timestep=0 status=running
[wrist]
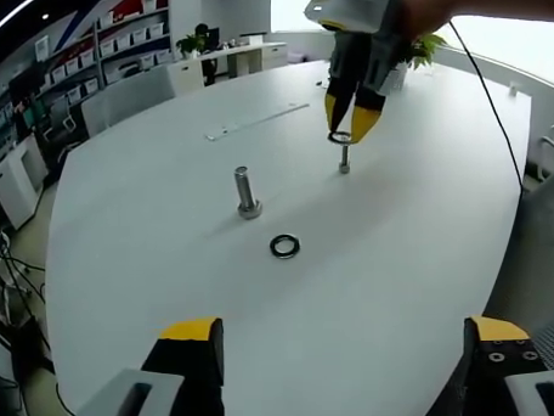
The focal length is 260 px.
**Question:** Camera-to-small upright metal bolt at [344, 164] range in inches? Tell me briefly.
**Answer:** Approximately 15.3 inches.

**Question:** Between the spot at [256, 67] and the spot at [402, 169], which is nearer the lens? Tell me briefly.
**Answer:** Going with the spot at [402, 169].

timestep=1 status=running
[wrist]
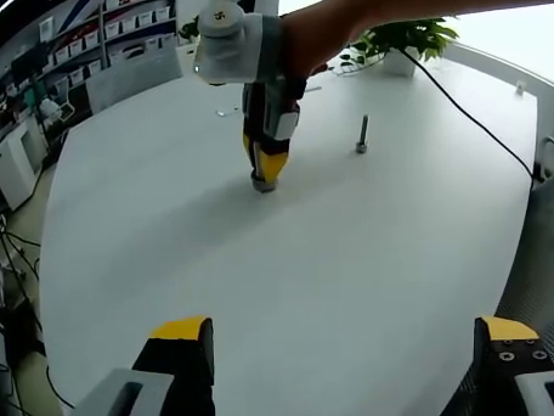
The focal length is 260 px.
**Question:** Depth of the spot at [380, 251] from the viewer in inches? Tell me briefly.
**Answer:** 9.3 inches, roughly.

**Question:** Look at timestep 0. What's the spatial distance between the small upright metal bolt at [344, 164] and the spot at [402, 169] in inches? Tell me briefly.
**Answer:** It's about 4.0 inches.

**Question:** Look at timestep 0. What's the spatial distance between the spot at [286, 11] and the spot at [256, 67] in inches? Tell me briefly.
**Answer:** Around 50.4 inches, point to point.

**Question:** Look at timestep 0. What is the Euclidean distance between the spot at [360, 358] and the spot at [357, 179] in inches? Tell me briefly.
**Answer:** About 10.5 inches, straight-line.

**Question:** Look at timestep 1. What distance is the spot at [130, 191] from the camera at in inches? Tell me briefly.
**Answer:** Roughly 13.9 inches from the viewpoint.

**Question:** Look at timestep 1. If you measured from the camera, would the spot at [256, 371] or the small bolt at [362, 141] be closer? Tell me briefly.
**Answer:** The spot at [256, 371] is in front.

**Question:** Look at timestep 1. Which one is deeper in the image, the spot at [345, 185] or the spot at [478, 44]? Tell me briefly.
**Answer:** Looks like the spot at [478, 44].

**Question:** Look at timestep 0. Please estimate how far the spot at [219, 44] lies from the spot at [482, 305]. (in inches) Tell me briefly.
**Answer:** Roughly 126.8 inches in a straight line.

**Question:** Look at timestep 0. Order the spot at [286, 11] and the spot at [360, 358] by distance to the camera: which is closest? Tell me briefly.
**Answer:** I'd say the spot at [360, 358].

